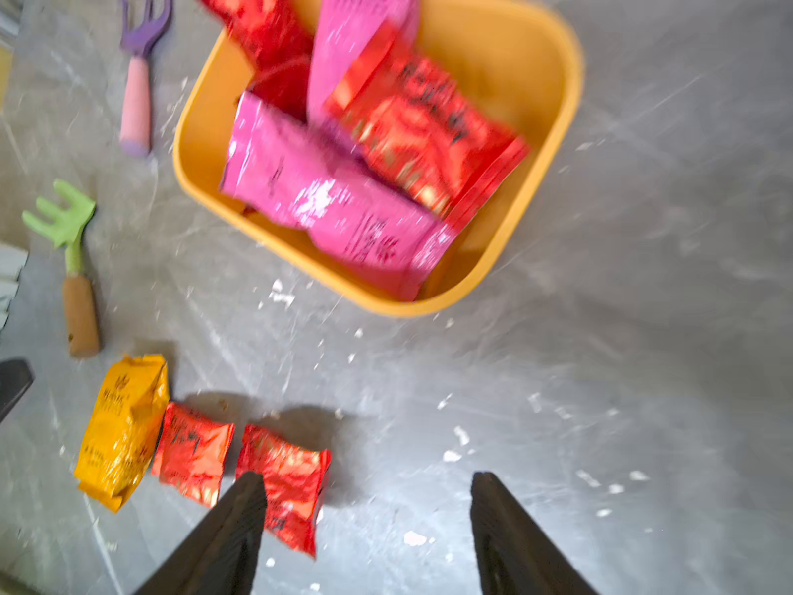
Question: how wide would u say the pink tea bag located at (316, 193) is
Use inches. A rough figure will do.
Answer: 2

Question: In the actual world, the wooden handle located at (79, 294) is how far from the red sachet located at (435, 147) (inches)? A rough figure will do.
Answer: 15

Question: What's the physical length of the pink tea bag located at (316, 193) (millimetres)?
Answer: 139

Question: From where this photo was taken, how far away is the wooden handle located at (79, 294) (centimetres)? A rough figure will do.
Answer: 34

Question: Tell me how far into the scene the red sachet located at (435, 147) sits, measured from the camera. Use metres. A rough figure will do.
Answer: 0.17

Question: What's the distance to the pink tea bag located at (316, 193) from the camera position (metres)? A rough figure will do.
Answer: 0.18

